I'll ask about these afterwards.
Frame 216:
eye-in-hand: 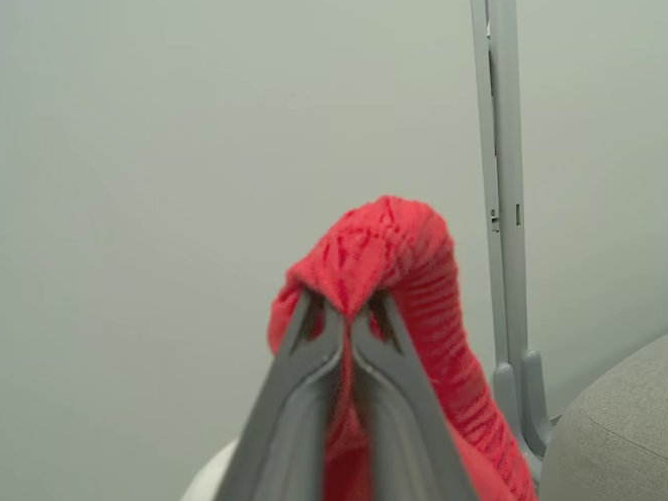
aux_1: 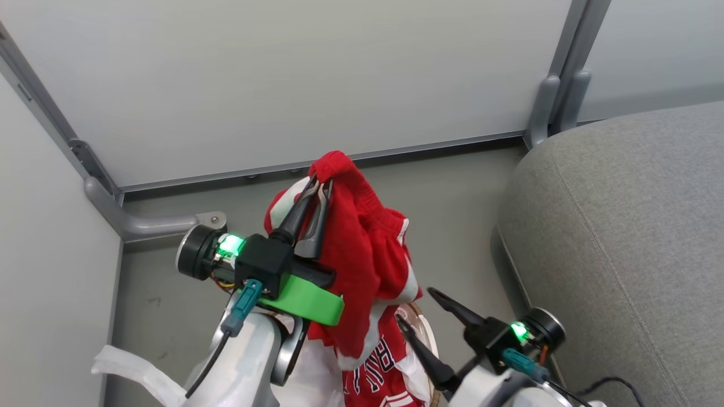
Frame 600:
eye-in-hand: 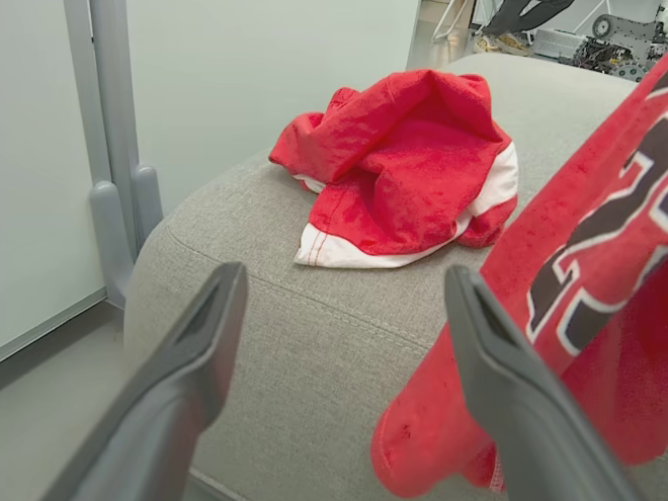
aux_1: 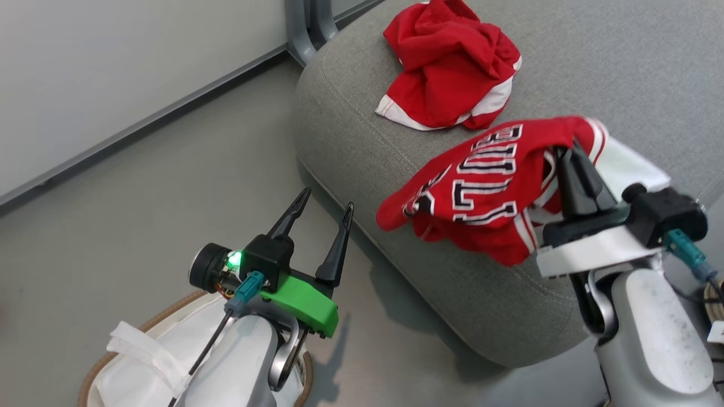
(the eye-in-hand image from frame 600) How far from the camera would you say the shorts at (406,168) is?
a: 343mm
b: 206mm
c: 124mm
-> a
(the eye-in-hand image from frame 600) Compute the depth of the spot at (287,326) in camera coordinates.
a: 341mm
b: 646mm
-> a
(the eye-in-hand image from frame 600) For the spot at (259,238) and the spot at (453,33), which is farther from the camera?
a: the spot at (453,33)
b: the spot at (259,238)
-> a
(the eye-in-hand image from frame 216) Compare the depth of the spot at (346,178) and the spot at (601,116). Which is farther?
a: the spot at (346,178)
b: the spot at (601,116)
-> b
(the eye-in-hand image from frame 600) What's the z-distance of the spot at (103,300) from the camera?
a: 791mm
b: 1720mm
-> a
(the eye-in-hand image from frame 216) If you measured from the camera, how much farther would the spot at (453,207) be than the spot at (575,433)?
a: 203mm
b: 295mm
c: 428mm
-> a
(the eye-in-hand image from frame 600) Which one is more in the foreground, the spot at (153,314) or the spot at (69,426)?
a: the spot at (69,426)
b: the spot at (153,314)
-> b
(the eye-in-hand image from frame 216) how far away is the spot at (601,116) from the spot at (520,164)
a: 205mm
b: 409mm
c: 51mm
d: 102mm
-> a
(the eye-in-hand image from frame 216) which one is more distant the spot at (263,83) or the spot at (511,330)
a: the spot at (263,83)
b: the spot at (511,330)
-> b
